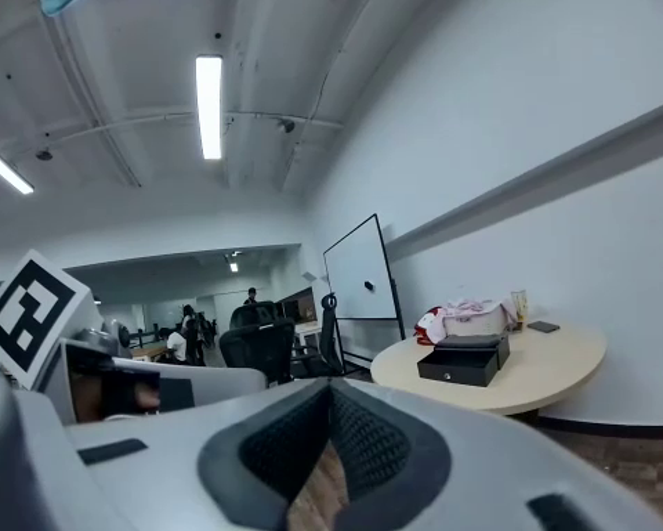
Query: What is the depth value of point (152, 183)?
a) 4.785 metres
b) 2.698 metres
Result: b) 2.698 metres
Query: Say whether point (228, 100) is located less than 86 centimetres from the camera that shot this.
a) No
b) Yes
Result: a) No
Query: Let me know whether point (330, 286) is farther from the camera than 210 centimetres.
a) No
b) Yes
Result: b) Yes
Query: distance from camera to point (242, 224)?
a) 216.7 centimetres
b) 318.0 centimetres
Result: b) 318.0 centimetres
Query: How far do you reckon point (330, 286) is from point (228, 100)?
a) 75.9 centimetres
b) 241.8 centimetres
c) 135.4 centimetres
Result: b) 241.8 centimetres
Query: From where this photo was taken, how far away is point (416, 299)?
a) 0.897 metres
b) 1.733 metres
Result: b) 1.733 metres
